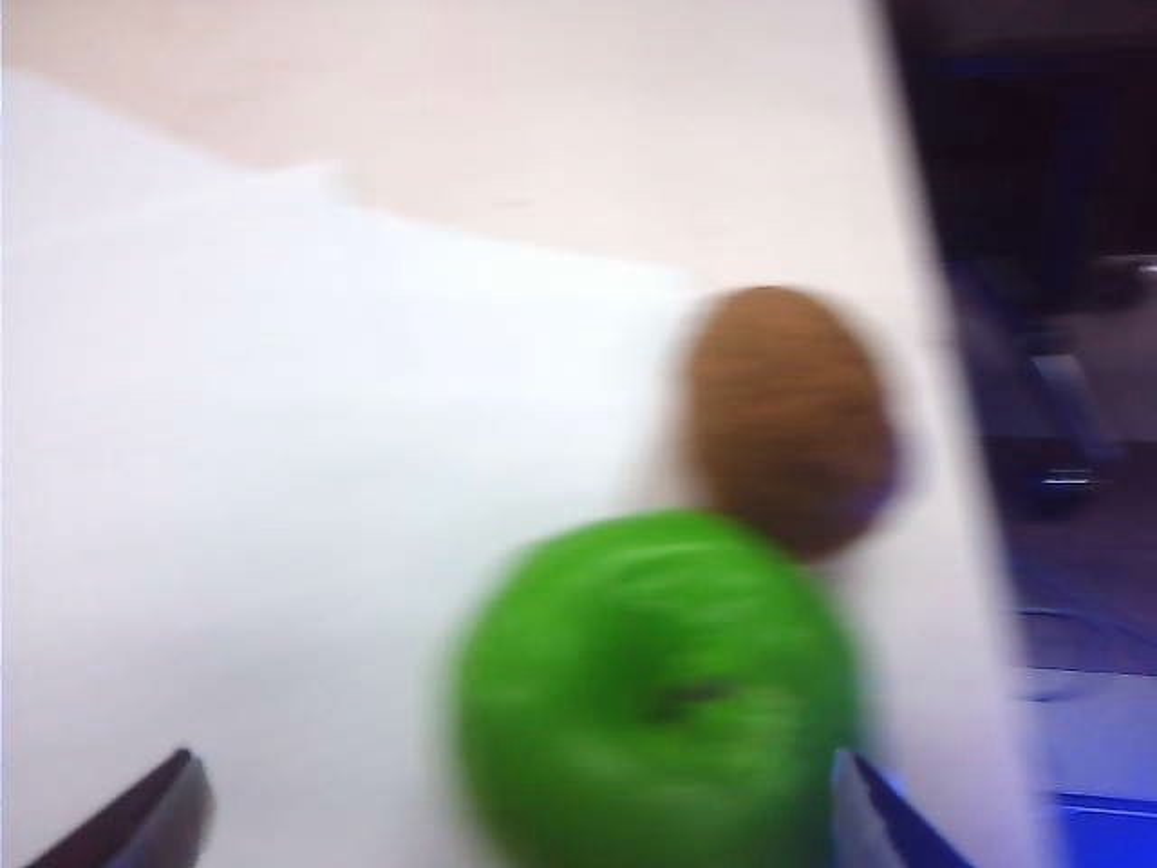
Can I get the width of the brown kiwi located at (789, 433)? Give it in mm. 42 mm
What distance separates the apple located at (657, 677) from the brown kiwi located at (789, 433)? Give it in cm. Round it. 6 cm
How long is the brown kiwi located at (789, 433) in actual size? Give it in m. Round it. 0.06 m
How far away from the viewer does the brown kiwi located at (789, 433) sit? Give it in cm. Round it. 17 cm
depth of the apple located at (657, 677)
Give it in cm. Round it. 13 cm
